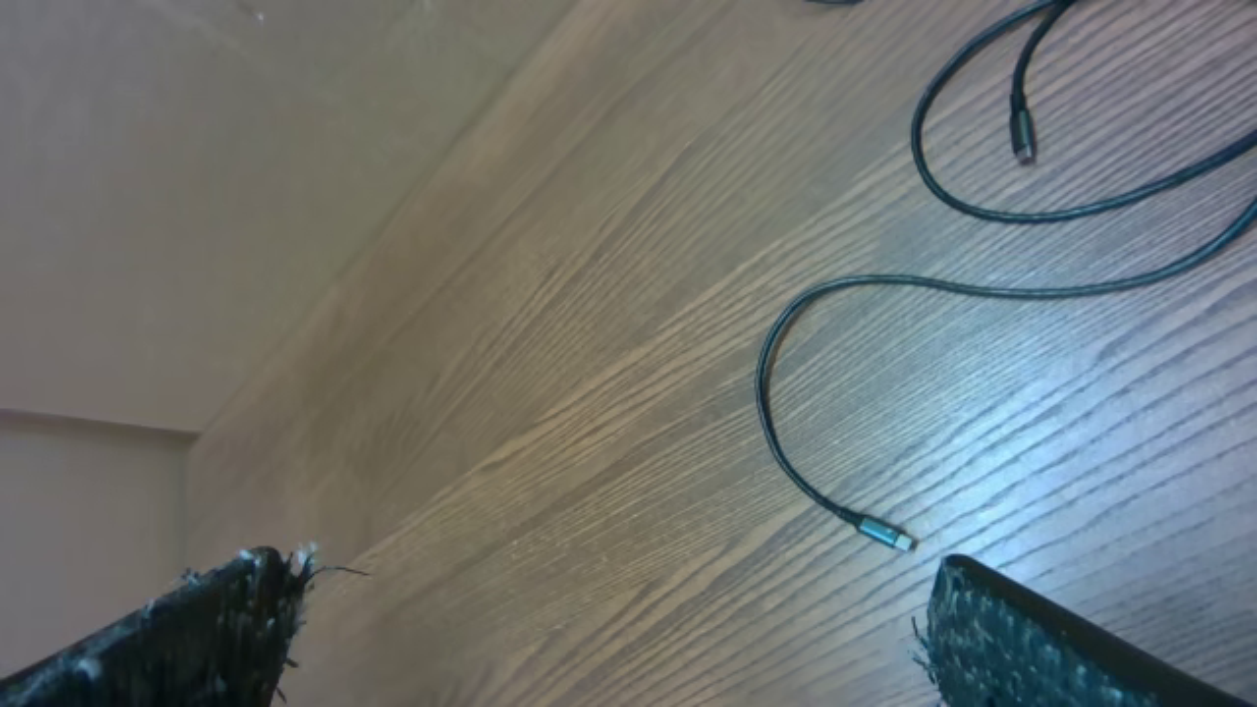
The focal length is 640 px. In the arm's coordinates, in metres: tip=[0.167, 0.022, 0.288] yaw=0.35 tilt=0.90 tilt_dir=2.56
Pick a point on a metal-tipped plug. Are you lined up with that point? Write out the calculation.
Metal-tipped plug: at (874, 529)
Where the gripper would land if lowered vertically: (977, 535)
Offset right in the image ≈ -0.052 m
Offset up in the image ≈ 0.003 m
Image right, in the arm's axes = (cos(yaw), sin(yaw)) = (cos(0.35), sin(0.35)) = (0.939, 0.343)
Image up, in the arm's axes = (-sin(yaw), cos(yaw)) = (-0.343, 0.939)
Move = offset right * image right + offset up * image up = -0.052 * (0.939, 0.343) + 0.003 * (-0.343, 0.939) = (-0.050, -0.015) m
New position = tip + move = (0.167, 0.022) + (-0.050, -0.015) = (0.117, 0.007) m
Length of the move = sqrt((-0.050)^2 + (-0.015)^2) = 0.052 m
Lined up (within 0.02 m)? 0.052 >= 0.02, so no
